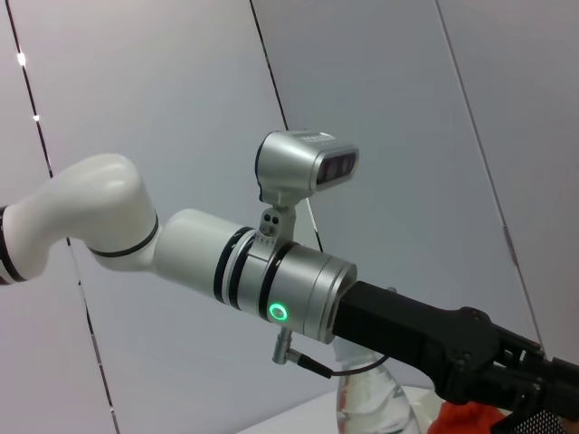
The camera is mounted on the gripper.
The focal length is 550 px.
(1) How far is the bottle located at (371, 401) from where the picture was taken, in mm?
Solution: 403 mm
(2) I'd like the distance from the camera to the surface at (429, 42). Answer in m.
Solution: 0.674 m
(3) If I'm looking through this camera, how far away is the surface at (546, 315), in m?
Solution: 0.621 m
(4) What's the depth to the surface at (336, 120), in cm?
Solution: 86.6 cm
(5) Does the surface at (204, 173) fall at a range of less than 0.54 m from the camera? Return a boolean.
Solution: false
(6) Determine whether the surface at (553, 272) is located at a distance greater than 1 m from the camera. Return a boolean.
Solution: false
